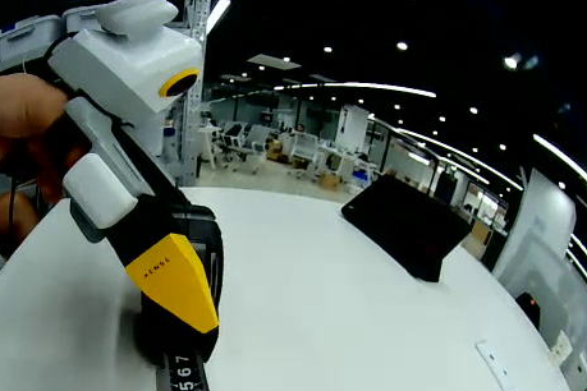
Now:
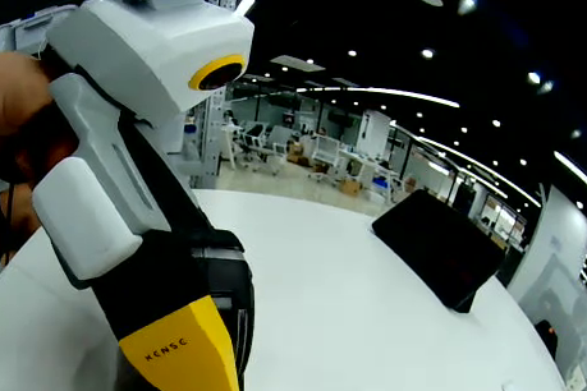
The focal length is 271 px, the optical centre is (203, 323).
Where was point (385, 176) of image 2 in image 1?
[365, 169]
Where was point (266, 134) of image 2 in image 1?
[245, 134]
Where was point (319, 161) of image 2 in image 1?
[298, 158]
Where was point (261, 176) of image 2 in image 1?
[241, 176]
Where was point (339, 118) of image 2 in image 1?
[317, 114]
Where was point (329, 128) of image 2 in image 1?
[307, 124]
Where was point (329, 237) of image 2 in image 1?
[300, 221]
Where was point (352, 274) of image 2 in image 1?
[320, 250]
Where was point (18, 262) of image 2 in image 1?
[20, 254]
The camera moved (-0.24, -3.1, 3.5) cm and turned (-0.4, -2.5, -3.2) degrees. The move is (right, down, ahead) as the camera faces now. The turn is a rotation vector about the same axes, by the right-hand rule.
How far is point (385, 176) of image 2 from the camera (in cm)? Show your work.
In image 1: (365, 169)
Lens distortion: too large to triangulate
Depth: about 309.7 cm
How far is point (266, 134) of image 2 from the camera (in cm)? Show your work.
In image 1: (245, 134)
Lens distortion: too large to triangulate
Depth: about 361.0 cm
